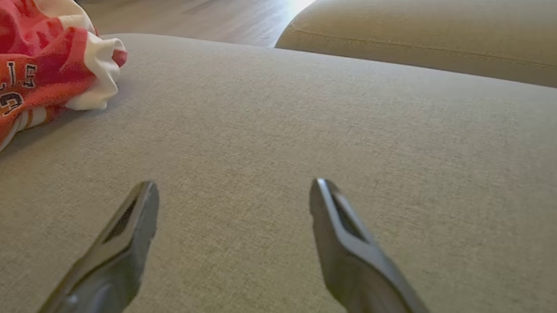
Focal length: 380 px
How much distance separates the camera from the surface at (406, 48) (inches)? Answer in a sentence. The surface at (406, 48) appears at a camera distance of 21.3 inches.
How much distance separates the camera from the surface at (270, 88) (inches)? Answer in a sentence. The surface at (270, 88) appears at a camera distance of 12.6 inches.
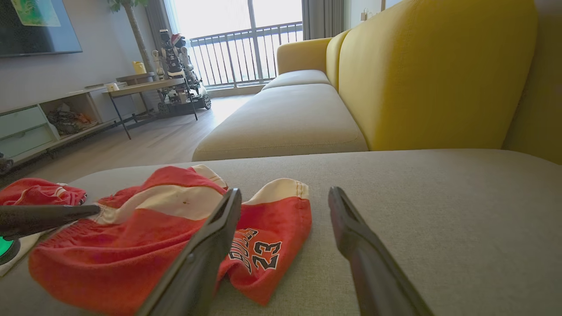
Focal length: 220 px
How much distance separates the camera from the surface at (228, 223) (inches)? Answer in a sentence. The surface at (228, 223) appears at a camera distance of 3.5 inches.
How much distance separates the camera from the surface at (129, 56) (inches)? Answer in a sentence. The surface at (129, 56) appears at a camera distance of 119.1 inches.
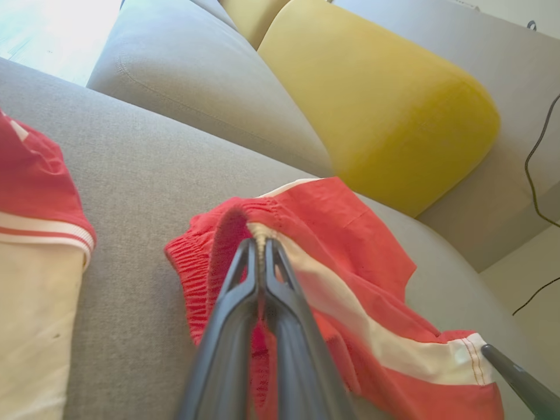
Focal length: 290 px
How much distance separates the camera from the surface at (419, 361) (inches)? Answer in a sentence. The surface at (419, 361) appears at a camera distance of 9.1 inches.
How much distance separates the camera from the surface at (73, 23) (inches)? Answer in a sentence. The surface at (73, 23) appears at a camera distance of 51.2 inches.
